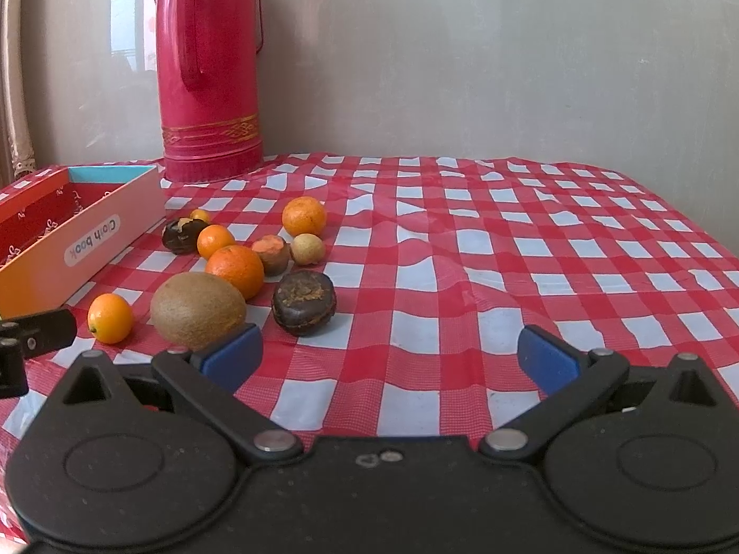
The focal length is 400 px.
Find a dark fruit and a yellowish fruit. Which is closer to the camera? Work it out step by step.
Dark fruit: pixel (303, 297), depth ≈ 23.1 cm
Yellowish fruit: pixel (306, 249), depth ≈ 29.6 cm
Comparison: 23.1 < 29.6
Closer to the camera: dark fruit
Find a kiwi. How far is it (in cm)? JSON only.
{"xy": [195, 309], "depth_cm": 19.5}
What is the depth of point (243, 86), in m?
0.47
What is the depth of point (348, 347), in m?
0.22
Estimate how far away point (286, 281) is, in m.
0.24
